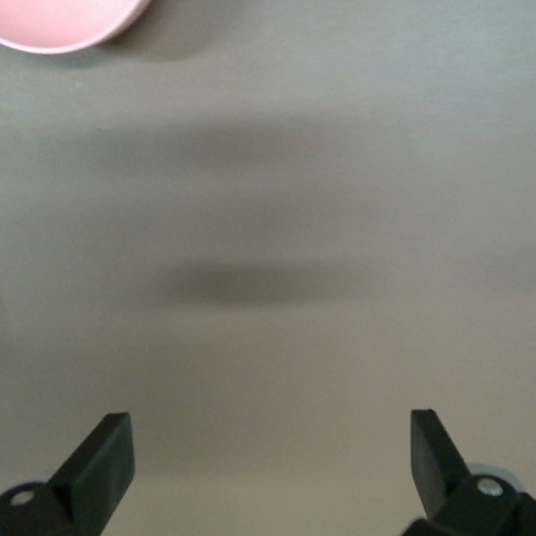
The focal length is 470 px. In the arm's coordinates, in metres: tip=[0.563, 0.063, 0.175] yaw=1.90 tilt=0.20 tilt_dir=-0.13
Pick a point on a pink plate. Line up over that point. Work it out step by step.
Pink plate: at (42, 1)
Spot straight below the gripper: (308, 256)
Offset right in the image: about -0.158 m
Offset up in the image: about 0.164 m
Image right, in the arm's axes = (cos(yaw), sin(yaw)) = (cos(1.90), sin(1.90)) = (-0.323, 0.946)
Image up, in the arm's axes = (-sin(yaw), cos(yaw)) = (-0.946, -0.323)
Move = offset right * image right + offset up * image up = -0.158 * (-0.323, 0.946) + 0.164 * (-0.946, -0.323) = (-0.104, -0.202) m
New position = tip + move = (0.563, 0.063) + (-0.104, -0.202) = (0.459, -0.139) m
Length of the move = sqrt((-0.104)^2 + (-0.202)^2) = 0.227 m
Lined up to begin with (within 0.02 m)? 0.227 >= 0.02, so no
